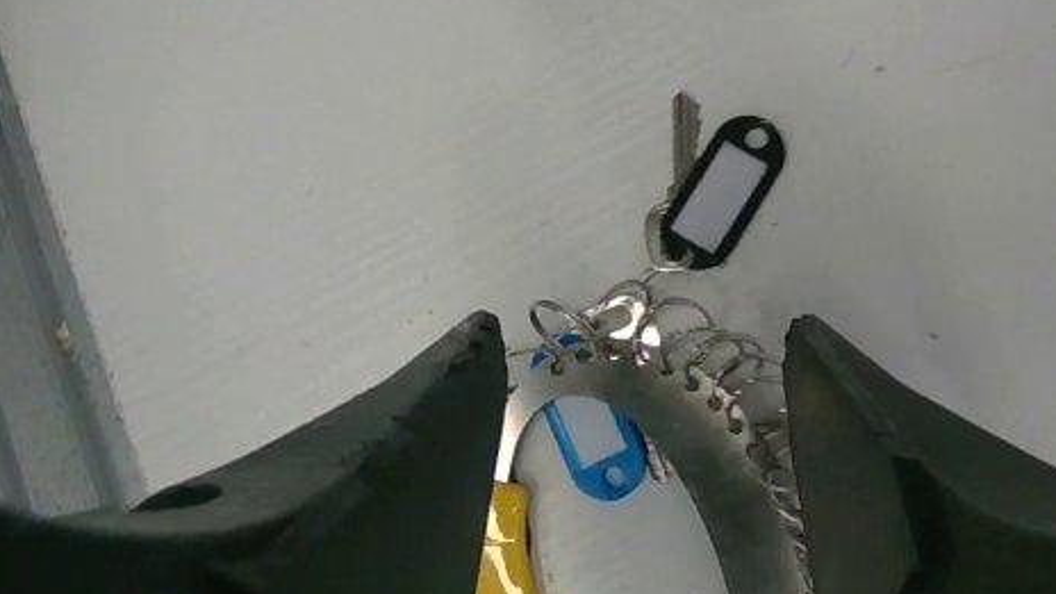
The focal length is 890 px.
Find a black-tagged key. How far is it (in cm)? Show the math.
Position in the image: (724, 190)
Edge pixels: (677, 262), (766, 119)
Apparent size = sqrt((766 - 677)^2 + (262 - 119)^2) = 168 px
Real size ≈ 4.9 cm
Distance = focal length * real size / apparent size = 890 * 4.9 / 168 = 26.0 cm
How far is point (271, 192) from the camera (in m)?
0.276
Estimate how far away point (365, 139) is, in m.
0.274
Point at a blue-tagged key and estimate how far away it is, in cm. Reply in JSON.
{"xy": [595, 449], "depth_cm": 24.7}
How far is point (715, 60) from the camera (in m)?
0.262
